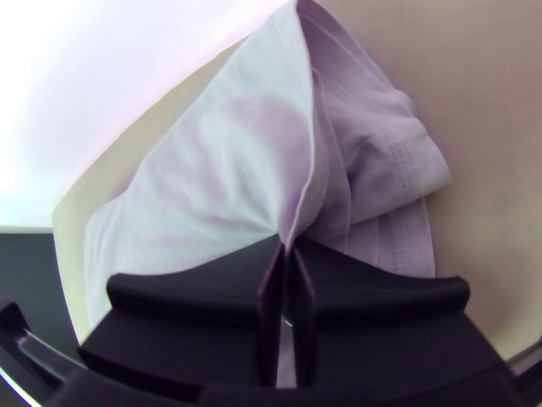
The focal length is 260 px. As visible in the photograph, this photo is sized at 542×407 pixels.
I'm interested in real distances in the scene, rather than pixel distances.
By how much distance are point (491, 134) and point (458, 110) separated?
0.057 ft

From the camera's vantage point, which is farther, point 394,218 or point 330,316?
point 394,218

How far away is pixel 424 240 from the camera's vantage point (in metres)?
0.093

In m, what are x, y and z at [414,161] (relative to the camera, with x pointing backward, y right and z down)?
(-0.088, 0.055, -0.015)

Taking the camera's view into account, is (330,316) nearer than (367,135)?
Yes

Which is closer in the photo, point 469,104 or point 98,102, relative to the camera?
point 469,104

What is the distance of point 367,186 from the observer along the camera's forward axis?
0.328 feet

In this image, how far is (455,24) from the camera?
73 mm

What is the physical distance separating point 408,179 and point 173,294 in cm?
8.9

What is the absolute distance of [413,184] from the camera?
0.090 metres

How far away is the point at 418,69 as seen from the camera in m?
0.087

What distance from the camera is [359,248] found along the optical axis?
0.346ft

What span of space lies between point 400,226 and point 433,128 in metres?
0.043

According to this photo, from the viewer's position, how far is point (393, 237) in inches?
3.92

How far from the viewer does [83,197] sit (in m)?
0.324

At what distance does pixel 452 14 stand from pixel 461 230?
0.099 metres

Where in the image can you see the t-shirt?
[229,182]

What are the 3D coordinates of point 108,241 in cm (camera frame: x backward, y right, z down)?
(-22.8, -16.8, 4.4)
